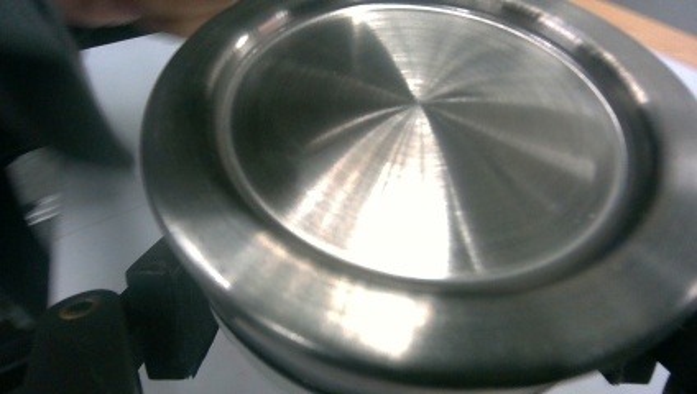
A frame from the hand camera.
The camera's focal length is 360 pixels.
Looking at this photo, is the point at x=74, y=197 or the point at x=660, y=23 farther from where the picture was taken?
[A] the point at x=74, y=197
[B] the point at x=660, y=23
B
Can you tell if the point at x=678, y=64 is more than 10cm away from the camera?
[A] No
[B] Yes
B
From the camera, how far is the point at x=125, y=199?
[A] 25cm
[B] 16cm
A
